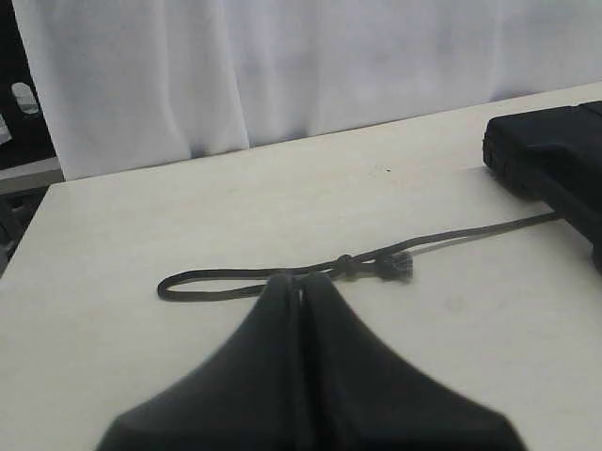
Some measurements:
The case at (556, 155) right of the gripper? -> Yes.
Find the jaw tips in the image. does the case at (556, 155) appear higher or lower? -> Higher.
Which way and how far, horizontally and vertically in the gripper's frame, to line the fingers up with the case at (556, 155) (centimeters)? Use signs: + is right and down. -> (23.8, 3.8)
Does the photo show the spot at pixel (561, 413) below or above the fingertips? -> Below.
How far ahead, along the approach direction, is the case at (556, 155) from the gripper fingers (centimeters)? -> 32.3
